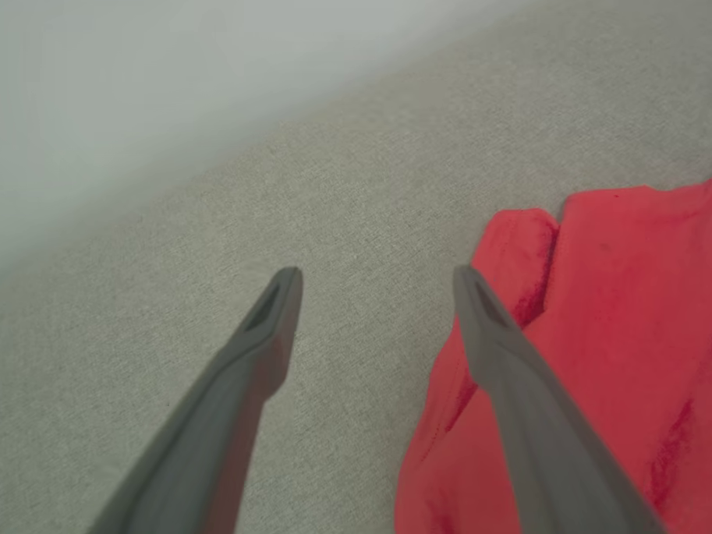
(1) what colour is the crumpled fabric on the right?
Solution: the fabric is red.
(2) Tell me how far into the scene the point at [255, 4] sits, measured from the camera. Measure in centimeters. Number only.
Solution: 42.1
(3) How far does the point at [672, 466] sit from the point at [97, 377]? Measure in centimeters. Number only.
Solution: 36.5
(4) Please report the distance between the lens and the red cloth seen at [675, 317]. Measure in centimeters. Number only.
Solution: 21.1
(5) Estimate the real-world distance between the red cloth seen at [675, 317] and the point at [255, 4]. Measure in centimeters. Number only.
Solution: 49.4
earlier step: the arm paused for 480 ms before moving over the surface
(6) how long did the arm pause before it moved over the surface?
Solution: it paused for 480 ms.
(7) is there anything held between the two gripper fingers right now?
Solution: no, nothing between them
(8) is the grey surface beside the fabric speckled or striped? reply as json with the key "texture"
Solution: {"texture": "speckled"}
